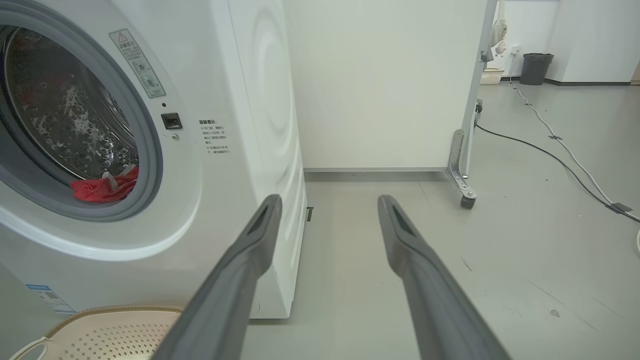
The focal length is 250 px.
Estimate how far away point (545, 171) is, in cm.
100.0
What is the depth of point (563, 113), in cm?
156.2
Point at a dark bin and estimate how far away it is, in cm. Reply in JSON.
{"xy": [536, 60], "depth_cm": 223.0}
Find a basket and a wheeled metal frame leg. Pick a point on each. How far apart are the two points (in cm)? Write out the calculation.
Basket: at (110, 333), depth ≈ 44.5 cm
Wheeled metal frame leg: at (467, 201), depth ≈ 81.8 cm
Difference across the image ≈ 91.4 cm
Depth difference = 81.8 − 44.5 = 37.3 cm
Distance = √(difference across the image² + depth difference²) = √(91.4² + 37.3²) = 98.7 cm
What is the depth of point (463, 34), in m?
0.703
